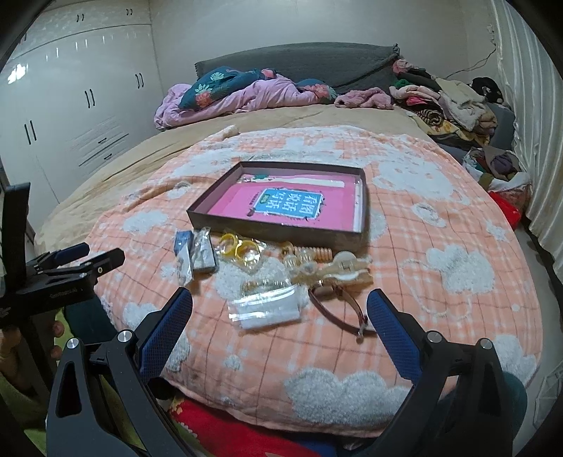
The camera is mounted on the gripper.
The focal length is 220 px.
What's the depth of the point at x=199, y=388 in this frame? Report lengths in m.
0.226 meters
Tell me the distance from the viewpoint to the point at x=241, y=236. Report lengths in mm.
357 millimeters
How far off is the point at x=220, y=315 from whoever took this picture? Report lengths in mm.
261 millimeters
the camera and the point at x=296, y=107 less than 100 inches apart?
yes
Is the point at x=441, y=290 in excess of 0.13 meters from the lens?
yes
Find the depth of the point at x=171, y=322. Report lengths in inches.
3.4 inches
